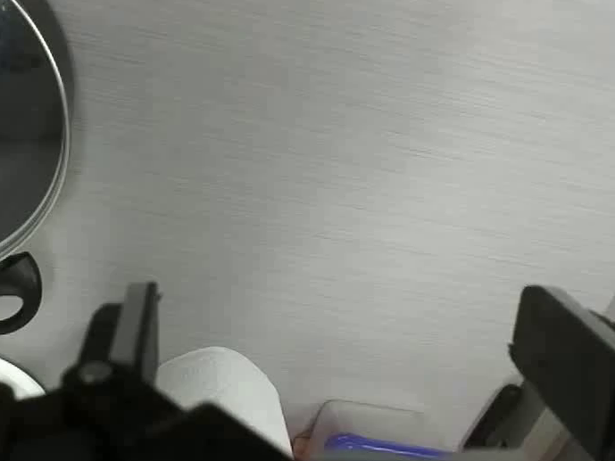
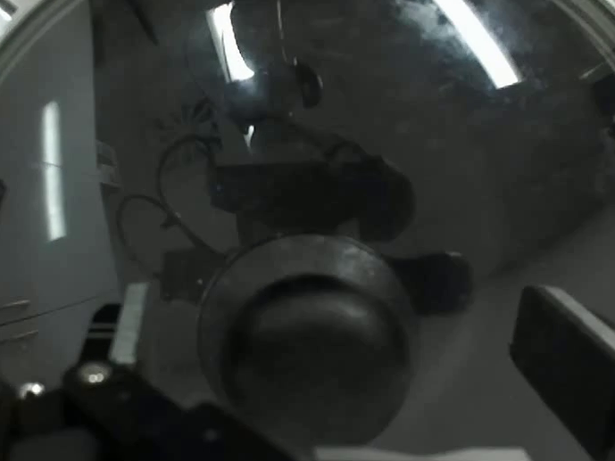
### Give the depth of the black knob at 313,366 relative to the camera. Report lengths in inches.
6.1

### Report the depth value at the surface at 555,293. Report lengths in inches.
6.3

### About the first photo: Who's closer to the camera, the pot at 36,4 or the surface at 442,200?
pot at 36,4

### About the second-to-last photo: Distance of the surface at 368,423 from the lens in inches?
28.9

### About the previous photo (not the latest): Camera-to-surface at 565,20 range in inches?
22.1

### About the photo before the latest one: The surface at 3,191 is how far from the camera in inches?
17.2

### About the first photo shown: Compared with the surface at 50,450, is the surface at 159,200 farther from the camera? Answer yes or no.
Yes

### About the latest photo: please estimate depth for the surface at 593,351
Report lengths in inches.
5.5

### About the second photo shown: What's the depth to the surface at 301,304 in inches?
6.0

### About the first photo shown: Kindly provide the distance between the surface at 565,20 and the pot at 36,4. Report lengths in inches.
16.2

